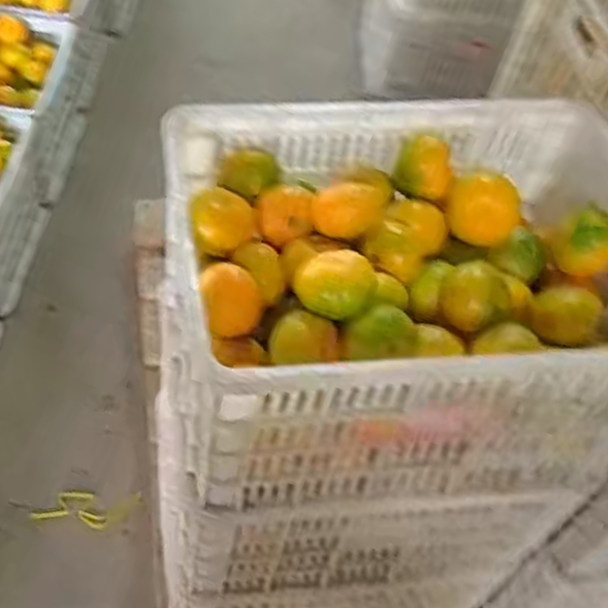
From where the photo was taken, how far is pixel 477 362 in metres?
0.735

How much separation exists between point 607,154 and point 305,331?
1.367 ft

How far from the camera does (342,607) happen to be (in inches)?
46.47

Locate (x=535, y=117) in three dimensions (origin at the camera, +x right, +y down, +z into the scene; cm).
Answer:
(25.2, -20.4, 95.6)

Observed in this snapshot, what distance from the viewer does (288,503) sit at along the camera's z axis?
0.858 m

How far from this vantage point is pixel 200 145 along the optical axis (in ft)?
2.805

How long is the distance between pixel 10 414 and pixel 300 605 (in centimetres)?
83.1

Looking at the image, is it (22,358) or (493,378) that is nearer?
(493,378)

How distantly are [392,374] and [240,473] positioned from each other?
192 mm

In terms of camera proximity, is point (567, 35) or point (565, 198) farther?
point (567, 35)

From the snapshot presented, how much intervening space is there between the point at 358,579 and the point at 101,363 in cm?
80.6

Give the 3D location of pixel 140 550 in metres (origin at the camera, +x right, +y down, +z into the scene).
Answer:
(-0.289, 0.438, 1.387)

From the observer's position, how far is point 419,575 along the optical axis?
1.108 m

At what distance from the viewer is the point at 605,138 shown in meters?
0.945

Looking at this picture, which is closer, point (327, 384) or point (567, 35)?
point (327, 384)

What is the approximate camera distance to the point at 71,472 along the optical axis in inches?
63.26

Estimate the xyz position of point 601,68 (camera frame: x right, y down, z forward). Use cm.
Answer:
(35.4, -28.1, 105.4)

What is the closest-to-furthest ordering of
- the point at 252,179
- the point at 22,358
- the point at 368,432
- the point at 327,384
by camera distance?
the point at 327,384 < the point at 368,432 < the point at 252,179 < the point at 22,358

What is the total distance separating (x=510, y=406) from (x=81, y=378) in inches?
43.17

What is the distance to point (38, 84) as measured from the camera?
5.846ft

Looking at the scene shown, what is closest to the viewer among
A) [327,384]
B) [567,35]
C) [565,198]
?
[327,384]

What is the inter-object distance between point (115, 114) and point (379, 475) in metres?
1.645

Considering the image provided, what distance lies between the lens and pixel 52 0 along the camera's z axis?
199.3 cm
